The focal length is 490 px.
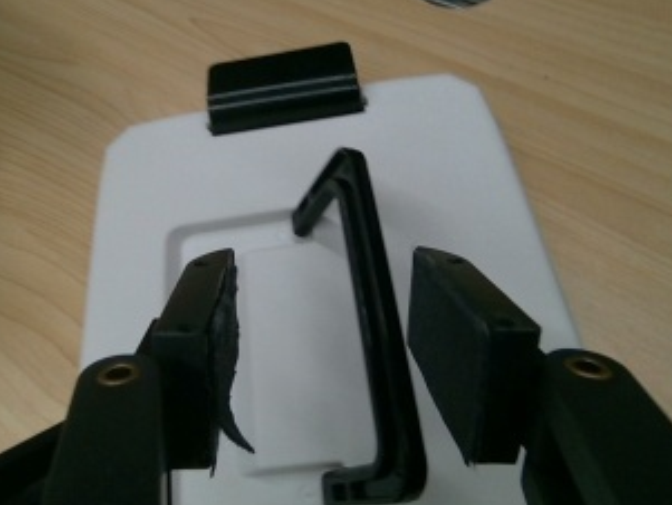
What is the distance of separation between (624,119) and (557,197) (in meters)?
0.054

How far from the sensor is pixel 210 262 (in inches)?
3.83

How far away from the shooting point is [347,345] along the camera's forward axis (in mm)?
177

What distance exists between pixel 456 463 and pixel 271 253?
0.099 metres

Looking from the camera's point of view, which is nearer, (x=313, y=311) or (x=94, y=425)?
(x=94, y=425)

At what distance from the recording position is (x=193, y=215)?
0.194m

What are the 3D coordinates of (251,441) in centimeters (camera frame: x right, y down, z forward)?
(-2.9, 6.5, 16.5)

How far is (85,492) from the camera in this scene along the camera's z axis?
0.154 feet

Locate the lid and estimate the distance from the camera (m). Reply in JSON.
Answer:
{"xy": [148, 208], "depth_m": 0.196}

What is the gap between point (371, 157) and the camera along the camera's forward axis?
20.6cm

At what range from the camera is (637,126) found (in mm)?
234

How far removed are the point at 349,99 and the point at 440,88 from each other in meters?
0.043

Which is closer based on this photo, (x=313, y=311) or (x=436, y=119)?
(x=313, y=311)

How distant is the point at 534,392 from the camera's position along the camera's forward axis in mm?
75

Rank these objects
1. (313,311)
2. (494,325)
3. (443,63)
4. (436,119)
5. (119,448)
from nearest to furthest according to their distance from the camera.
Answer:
1. (119,448)
2. (494,325)
3. (313,311)
4. (436,119)
5. (443,63)

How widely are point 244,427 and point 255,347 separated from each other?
2.8cm

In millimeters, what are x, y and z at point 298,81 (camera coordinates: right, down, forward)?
(-17, -73, 206)

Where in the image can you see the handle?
[371,320]

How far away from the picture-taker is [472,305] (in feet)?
0.260
